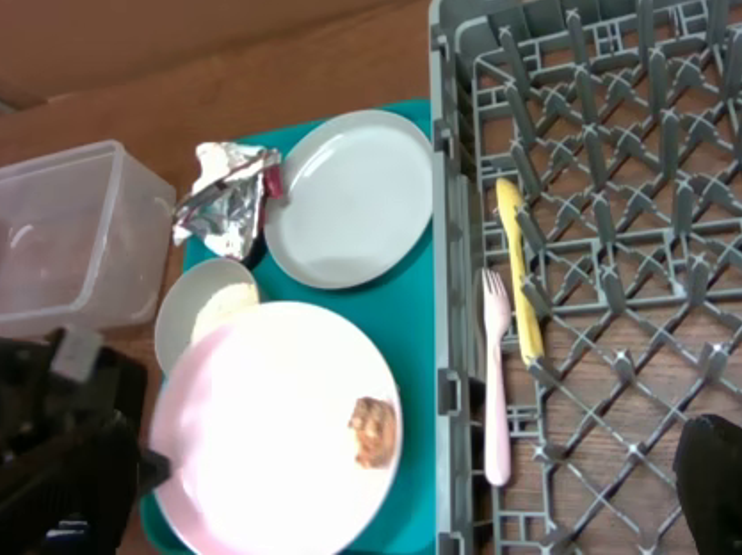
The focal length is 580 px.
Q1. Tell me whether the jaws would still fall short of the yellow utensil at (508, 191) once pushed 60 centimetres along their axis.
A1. no

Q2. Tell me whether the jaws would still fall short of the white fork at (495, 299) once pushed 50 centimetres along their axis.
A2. no

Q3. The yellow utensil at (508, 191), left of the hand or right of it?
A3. right

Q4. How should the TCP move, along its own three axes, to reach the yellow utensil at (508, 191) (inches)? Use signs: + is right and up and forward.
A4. [+3.1, -3.6, +14.4]

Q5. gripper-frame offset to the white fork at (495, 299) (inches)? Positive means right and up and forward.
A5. [+2.6, -6.3, +12.2]

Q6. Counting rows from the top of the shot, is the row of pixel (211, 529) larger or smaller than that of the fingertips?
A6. larger

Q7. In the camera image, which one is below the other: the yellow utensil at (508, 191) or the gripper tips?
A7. the gripper tips

